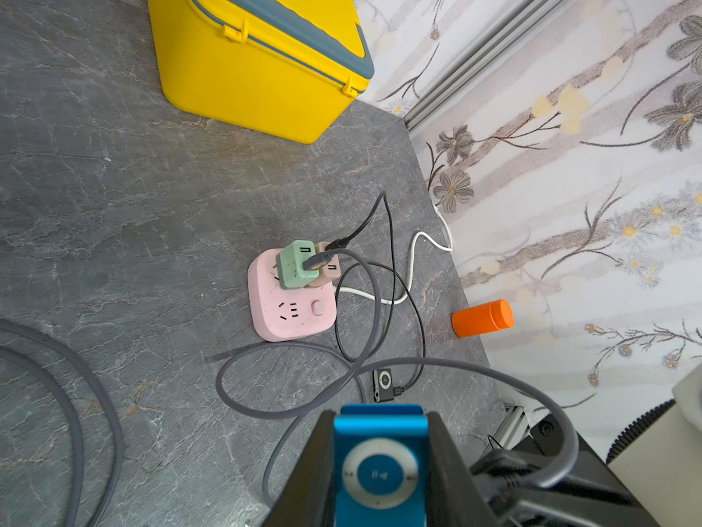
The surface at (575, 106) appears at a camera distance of 0.55 m.
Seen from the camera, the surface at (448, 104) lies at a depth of 0.74 m.
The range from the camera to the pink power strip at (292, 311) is 0.34 m.
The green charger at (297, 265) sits 0.31 m from the camera.
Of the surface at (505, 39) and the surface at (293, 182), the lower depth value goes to the surface at (293, 182).
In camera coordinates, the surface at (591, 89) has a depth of 0.53 m.
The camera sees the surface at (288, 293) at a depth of 0.35 m.
